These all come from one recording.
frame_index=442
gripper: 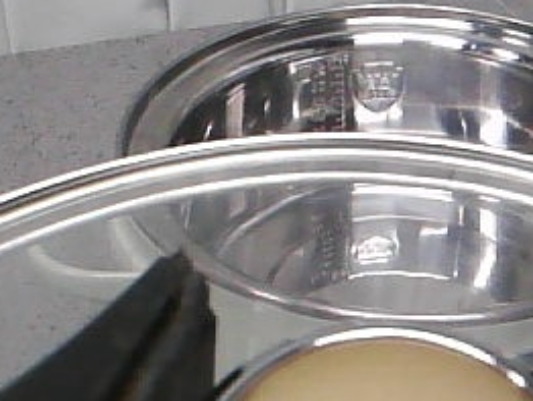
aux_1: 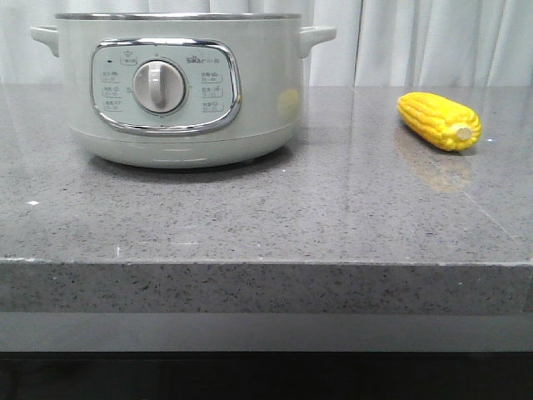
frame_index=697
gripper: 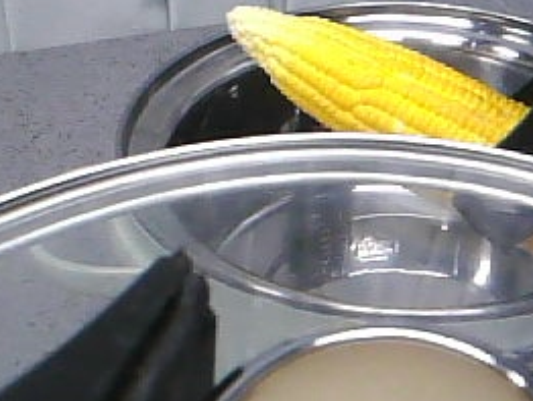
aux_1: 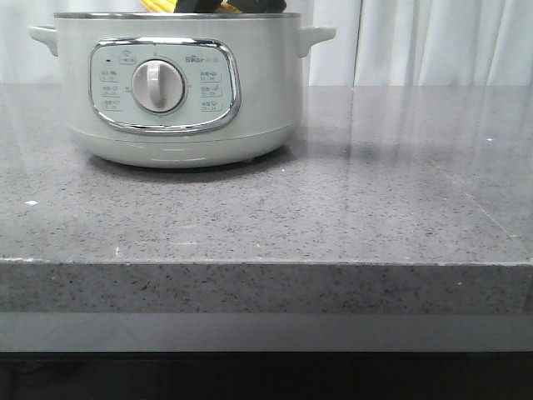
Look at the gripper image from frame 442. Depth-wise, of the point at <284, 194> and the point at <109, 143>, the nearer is the point at <284, 194>.
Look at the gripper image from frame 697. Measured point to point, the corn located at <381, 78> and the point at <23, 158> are 32.3 centimeters apart.
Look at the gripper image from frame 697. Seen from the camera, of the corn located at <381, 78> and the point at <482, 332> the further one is the corn located at <381, 78>.
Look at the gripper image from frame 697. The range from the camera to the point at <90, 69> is 73.8 centimeters.
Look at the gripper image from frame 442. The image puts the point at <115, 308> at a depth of 10.7 centimeters.
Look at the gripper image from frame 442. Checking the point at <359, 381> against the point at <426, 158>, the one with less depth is the point at <359, 381>.
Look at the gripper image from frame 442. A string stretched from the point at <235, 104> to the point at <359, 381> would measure 36.0 centimeters.
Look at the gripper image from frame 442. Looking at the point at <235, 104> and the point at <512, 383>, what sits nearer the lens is the point at <512, 383>.
